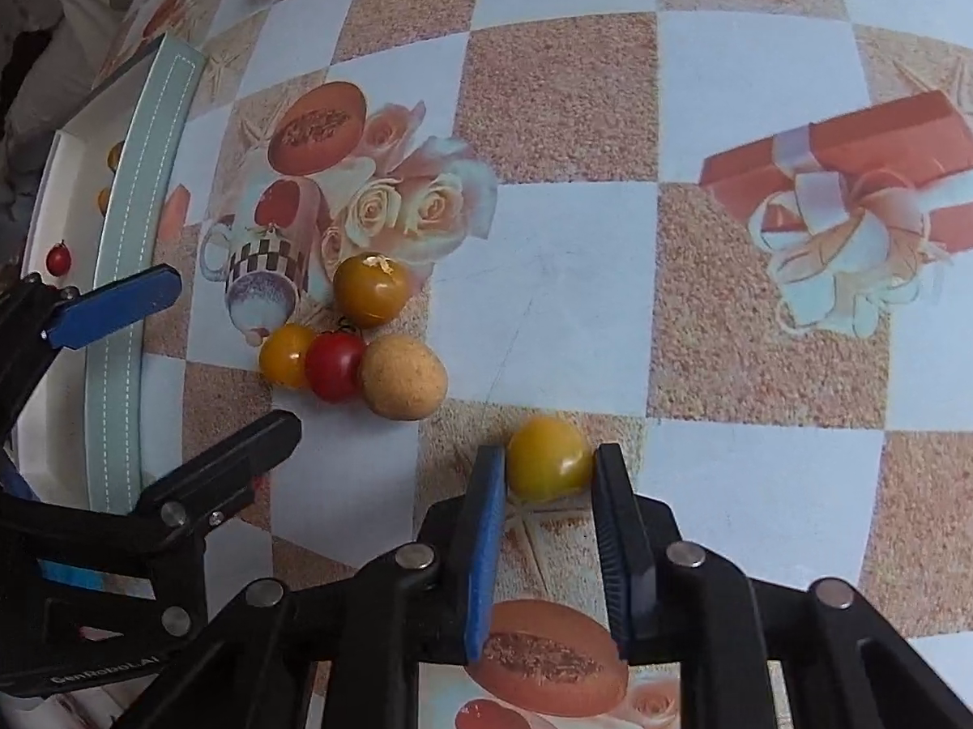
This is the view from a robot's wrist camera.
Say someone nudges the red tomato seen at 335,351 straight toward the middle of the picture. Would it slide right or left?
right
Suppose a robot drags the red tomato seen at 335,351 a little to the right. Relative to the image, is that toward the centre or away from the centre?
toward the centre
